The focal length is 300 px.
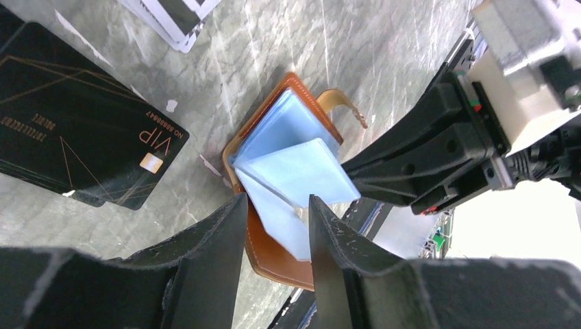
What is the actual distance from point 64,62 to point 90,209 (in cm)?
7.3

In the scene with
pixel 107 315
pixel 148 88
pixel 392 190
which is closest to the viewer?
pixel 107 315

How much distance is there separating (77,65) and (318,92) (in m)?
0.176

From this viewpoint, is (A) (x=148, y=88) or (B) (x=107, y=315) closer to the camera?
(B) (x=107, y=315)

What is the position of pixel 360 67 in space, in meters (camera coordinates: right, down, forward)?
(0.070, -0.097, 0.291)

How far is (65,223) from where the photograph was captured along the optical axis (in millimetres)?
146

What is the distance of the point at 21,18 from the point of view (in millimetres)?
112

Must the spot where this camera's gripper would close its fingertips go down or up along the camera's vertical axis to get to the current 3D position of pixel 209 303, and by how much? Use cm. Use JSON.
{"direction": "down", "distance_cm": 1.9}

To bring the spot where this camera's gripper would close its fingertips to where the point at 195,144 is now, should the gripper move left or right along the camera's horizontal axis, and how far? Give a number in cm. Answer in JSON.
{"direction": "left", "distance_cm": 5.3}

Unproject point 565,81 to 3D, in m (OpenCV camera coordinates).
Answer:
(0.116, -0.036, 0.124)

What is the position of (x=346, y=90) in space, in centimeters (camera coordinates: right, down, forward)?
(5.5, -7.4, 28.6)

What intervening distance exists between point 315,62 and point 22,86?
0.186 metres

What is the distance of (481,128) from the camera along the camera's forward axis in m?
0.167

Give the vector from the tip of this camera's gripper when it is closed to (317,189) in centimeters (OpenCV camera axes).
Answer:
(2.5, -0.2, 5.1)

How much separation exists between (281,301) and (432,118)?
252 millimetres

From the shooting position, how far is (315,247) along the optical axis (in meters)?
0.107

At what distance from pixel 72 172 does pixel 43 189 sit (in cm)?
1.3

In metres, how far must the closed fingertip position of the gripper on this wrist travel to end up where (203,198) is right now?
0.076

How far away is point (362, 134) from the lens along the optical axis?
340mm

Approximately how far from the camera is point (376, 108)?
13.53 inches

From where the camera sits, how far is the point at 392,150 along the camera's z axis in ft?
0.682

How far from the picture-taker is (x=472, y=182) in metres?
0.196

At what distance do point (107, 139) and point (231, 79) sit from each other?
8.1cm

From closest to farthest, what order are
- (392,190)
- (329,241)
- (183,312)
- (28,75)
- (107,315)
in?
1. (107,315)
2. (183,312)
3. (329,241)
4. (28,75)
5. (392,190)

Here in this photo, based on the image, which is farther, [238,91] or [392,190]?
[392,190]

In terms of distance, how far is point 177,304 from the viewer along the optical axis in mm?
56

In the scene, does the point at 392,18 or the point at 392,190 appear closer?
the point at 392,190
